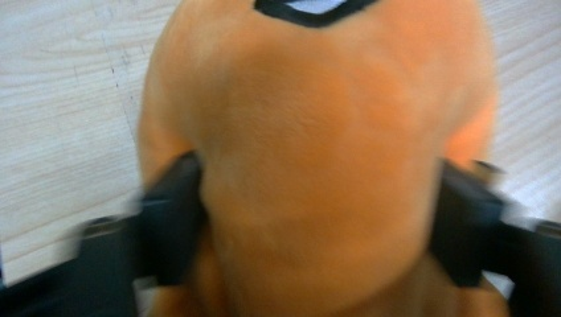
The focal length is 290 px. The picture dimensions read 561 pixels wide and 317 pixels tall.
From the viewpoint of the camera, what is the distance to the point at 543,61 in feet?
0.508

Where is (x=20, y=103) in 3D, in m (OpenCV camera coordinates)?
(-0.150, -0.032, 0.164)

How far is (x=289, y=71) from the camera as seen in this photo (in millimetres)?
85

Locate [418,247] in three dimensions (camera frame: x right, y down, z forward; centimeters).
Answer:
(3.9, 2.5, 8.0)

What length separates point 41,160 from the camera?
0.507 ft

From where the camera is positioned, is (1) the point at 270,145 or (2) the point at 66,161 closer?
(1) the point at 270,145

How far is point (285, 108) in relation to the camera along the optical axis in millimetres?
81

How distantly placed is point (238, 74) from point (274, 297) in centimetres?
6.6

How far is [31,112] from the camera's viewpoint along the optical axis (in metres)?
0.163

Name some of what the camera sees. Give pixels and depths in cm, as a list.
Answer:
- orange plush toy (318, 152): 7.9 cm

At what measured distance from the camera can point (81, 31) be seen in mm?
175

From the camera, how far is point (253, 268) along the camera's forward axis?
0.082 m

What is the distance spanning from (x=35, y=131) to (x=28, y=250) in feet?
0.211

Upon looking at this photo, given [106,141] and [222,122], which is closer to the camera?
[222,122]

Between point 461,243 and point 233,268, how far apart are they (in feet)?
0.197

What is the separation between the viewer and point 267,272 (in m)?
0.081

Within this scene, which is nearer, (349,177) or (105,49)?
(349,177)
